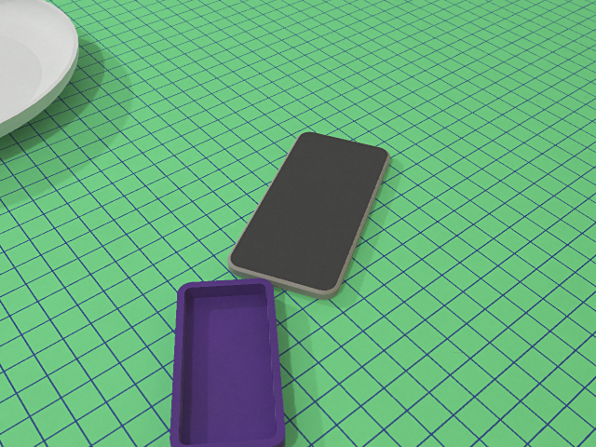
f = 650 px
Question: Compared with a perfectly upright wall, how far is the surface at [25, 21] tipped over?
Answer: 60°

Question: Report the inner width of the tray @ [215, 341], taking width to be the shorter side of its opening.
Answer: 5 cm

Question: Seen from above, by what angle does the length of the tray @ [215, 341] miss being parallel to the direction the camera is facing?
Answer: 6°

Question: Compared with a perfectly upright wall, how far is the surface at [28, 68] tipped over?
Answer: 90°

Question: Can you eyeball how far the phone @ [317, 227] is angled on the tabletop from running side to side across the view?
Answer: 71°

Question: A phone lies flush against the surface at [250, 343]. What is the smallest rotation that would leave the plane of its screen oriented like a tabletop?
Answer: 0°

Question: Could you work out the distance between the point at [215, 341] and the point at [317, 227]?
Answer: 11 cm

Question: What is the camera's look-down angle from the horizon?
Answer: 45°

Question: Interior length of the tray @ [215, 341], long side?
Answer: 10 cm

